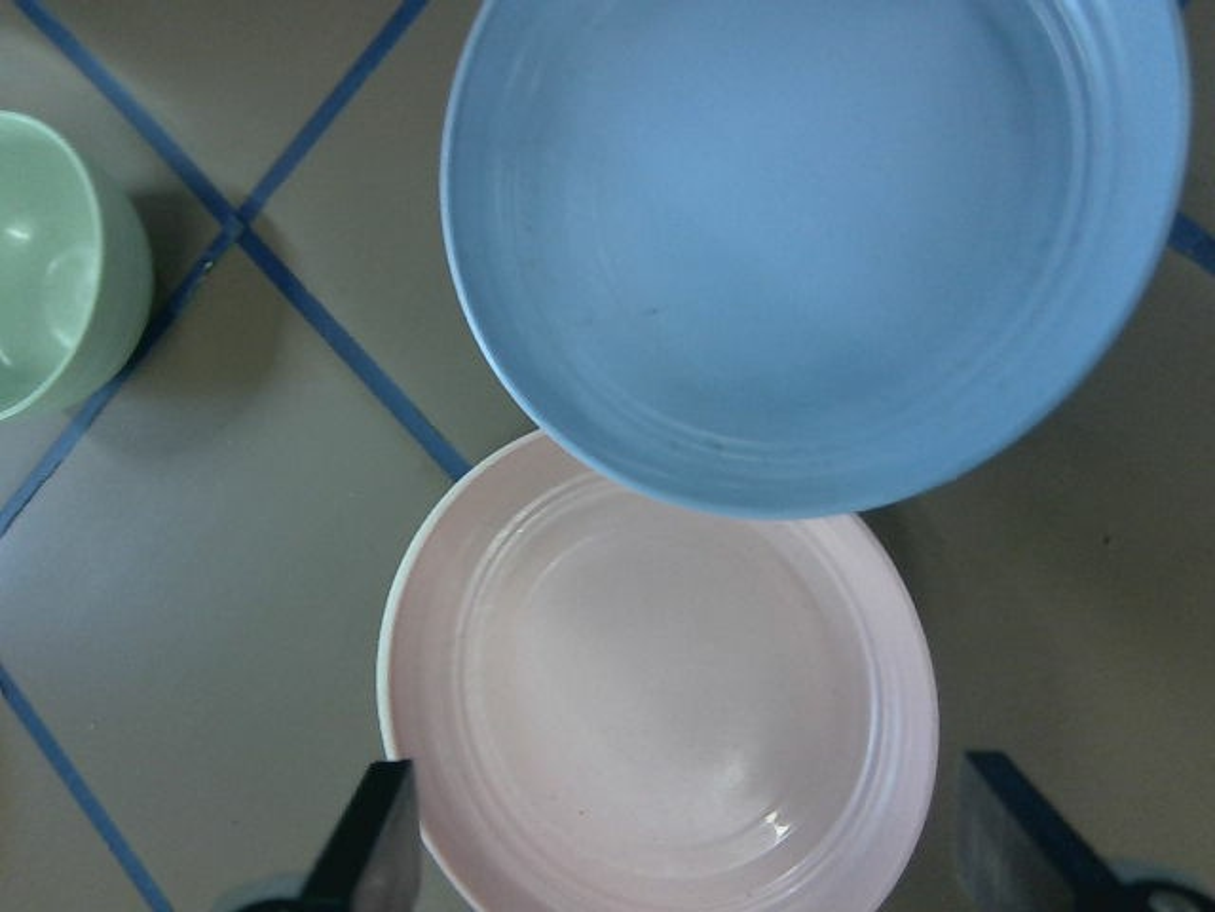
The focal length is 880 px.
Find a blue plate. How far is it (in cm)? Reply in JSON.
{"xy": [786, 255], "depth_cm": 25.1}
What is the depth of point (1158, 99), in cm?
22.3
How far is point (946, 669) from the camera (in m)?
0.311
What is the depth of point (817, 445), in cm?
24.6
